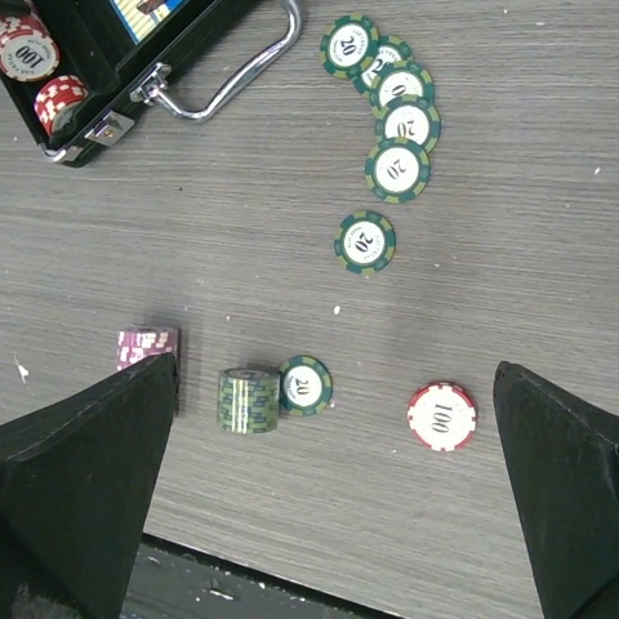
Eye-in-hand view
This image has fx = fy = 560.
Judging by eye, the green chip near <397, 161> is 0.342 metres from the camera.
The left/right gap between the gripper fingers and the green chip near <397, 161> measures 0.036 metres to the right.
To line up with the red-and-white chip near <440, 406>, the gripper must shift right.
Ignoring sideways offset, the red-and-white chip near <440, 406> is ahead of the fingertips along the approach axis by 0.087 metres.
